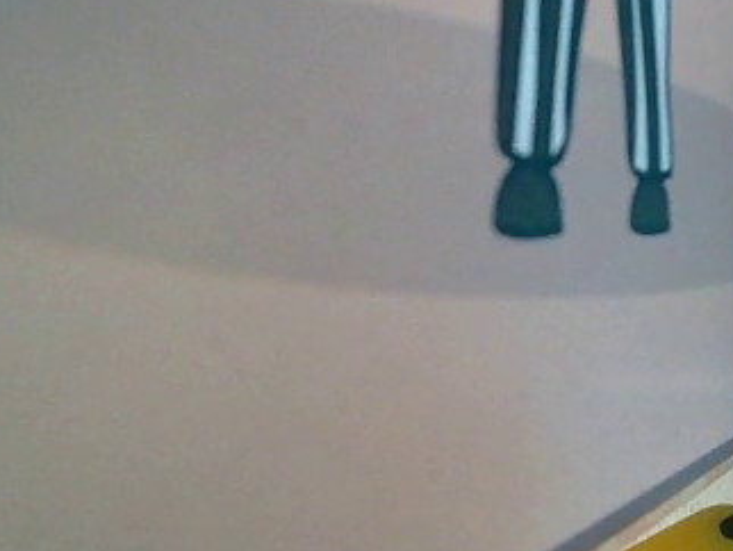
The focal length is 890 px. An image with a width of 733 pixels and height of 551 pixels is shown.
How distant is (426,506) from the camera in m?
0.061

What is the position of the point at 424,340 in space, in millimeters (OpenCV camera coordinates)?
(4, 5, 61)

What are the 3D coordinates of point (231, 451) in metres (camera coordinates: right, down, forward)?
(-0.007, 0.010, 0.050)

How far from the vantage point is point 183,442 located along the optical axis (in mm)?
47

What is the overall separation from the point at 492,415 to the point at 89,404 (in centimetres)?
3.3

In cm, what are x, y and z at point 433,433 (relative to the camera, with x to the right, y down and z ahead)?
(0.5, 1.1, 6.2)

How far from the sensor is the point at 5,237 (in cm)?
4.1

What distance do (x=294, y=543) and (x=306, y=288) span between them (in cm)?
1.5

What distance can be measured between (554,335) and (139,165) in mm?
39

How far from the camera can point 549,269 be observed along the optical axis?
0.071 meters

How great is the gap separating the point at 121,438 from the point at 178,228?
11 millimetres

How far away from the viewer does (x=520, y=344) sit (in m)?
0.069

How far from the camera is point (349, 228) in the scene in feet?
0.182

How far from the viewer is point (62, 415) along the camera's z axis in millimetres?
43

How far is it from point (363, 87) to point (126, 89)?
0.016m

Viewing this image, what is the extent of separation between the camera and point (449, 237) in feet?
0.204

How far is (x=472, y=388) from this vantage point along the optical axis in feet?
0.213
